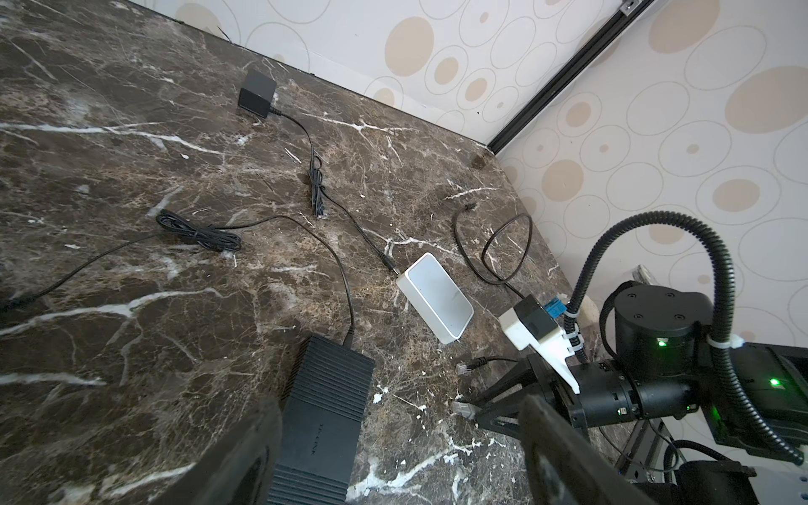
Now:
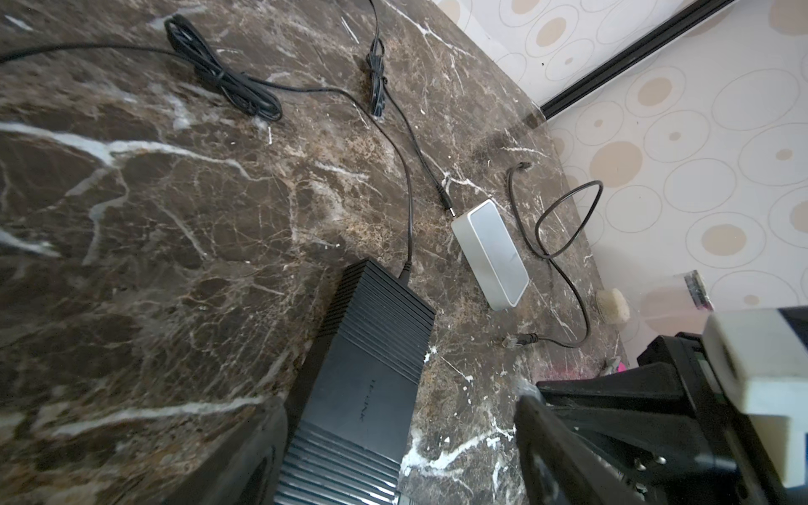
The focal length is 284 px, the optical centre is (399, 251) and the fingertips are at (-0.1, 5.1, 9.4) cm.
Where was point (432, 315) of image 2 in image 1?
[373, 364]
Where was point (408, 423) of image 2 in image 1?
[358, 452]
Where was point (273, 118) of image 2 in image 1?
[235, 249]
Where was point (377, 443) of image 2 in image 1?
[327, 470]
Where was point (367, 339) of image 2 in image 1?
[315, 395]
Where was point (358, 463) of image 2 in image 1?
[312, 486]
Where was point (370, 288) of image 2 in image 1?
[315, 356]
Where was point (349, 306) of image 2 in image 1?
[298, 374]
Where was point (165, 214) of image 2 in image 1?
[167, 339]
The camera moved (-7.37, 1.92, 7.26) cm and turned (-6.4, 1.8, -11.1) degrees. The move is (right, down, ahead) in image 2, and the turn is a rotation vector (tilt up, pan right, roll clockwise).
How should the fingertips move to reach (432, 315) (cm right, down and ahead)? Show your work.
In image 1: (373, 364)
Lens distortion: small
Corrected for the turn = (373, 364) rotated by (6.4, -1.8, 11.1) degrees = (347, 322)
Shift in x = 347 − 432 = -85 px
Pixels from centre = 347 − 399 = -52 px
Depth = (focal length × move right − pixels from centre × move ahead) ÷ shift = (284 × (-7.37) − (-52) × 7.26) ÷ (-85) = (-2093.08 − (-377.52)) ÷ (-85) = -1715.56 ÷ (-85) = 20.2 cm
Right of the camera ≈ 2.3 cm
Down from the camera ≈ 4.2 cm
Offset = (right, down, depth) − fingertips = (2.3, 4.2, 20.2) − (-0.1, 5.1, 9.4) = (2.4, -0.9, 10.8) cm
If I closed now, would that point be between the fingertips? no
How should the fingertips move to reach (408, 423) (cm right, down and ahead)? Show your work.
In image 1: (358, 452)
Lens distortion: small
Corrected for the turn = (358, 452) rotated by (6.4, -1.8, 11.1) degrees = (319, 398)
Shift in x = 319 − 408 = -89 px
Pixels from centre = 319 − 399 = -80 px
Depth = (focal length × move right − pixels from centre × move ahead) ÷ shift = (284 × (-7.37) − (-80) × 7.26) ÷ (-89) = (-2093.08 − (-580.8)) ÷ (-89) = -1512.28 ÷ (-89) = 17.0 cm
Right of the camera ≈ 0.5 cm
Down from the camera ≈ 9.6 cm
Offset = (right, down, depth) − fingertips = (0.5, 9.6, 17.0) − (-0.1, 5.1, 9.4) = (0.6, 4.5, 7.6) cm
If I closed now, would that point be between the fingertips? no
